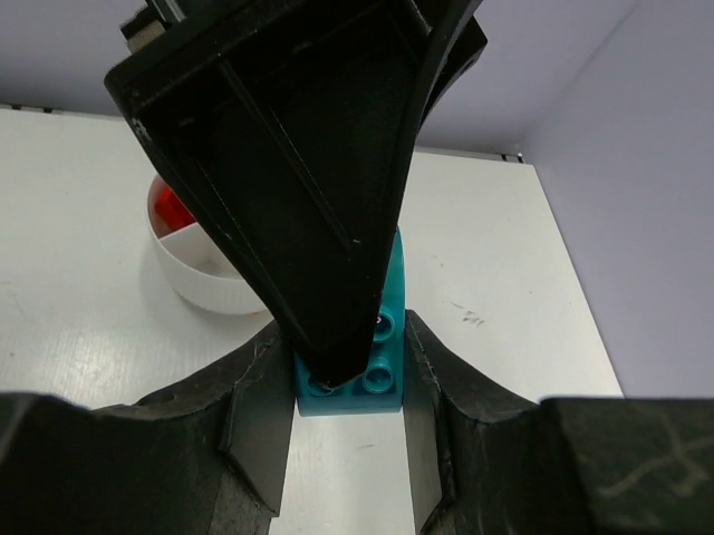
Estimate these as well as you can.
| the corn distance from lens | can't see any corn |
| distance camera to point (x=462, y=147) | 26.9 in |
| greater camera distance (the bowl, point (x=623, y=70)) | point (x=623, y=70) |
